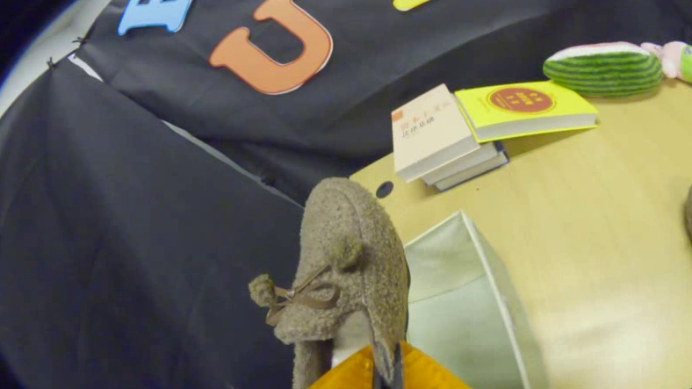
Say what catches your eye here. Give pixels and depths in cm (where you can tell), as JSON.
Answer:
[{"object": "fuzzy brown shoe", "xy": [340, 278]}, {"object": "wooden table", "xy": [603, 261], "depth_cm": 27.2}, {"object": "pale storage box", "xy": [480, 313], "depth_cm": 36.2}, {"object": "green striped plush toy", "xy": [608, 69]}]

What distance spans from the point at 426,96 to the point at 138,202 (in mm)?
905

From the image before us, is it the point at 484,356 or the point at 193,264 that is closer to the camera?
the point at 484,356

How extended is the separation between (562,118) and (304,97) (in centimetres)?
68.2

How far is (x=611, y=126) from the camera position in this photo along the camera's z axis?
0.376m

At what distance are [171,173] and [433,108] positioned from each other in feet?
2.631

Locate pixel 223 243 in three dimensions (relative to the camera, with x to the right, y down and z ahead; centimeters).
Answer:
(-40.6, 16.9, 87.4)

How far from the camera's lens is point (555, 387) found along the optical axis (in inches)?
8.09

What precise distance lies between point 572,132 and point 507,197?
0.231 metres

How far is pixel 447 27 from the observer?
61.1 cm

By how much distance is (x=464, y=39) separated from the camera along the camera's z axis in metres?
0.625

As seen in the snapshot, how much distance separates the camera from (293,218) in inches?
41.62

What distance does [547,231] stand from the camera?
374 millimetres

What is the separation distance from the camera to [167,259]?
75.1 centimetres

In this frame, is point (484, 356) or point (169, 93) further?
point (169, 93)

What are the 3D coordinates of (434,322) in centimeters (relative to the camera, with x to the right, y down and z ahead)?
(14.1, 23.8, 40.9)

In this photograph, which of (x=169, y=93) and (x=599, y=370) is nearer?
(x=599, y=370)

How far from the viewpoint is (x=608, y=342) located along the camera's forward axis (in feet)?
0.642
